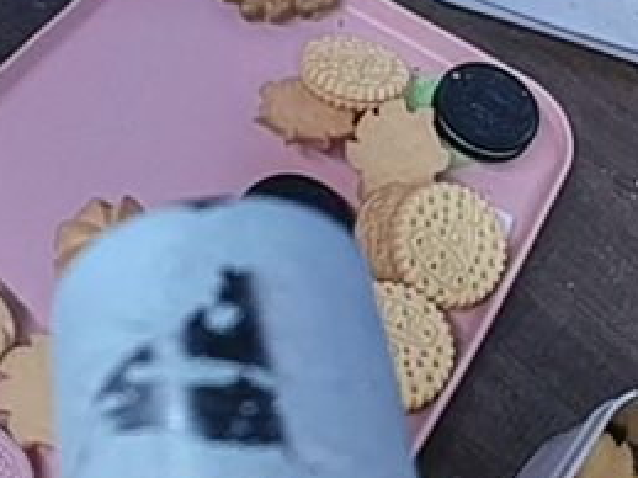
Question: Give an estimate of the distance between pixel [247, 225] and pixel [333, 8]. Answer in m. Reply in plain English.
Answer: As the crow flies, pixel [247, 225] to pixel [333, 8] is 0.320m.

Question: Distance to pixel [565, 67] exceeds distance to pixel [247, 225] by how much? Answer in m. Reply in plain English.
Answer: Compared with pixel [247, 225], pixel [565, 67] is farther from the lens by 0.315m.

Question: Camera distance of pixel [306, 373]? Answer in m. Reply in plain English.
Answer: The camera depth at pixel [306, 373] is 0.072m.

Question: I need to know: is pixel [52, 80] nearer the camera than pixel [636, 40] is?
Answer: Yep.

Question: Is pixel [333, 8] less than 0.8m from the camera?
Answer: Yep.

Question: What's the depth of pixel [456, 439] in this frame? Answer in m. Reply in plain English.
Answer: The distance from the camera to pixel [456, 439] is 0.299m.

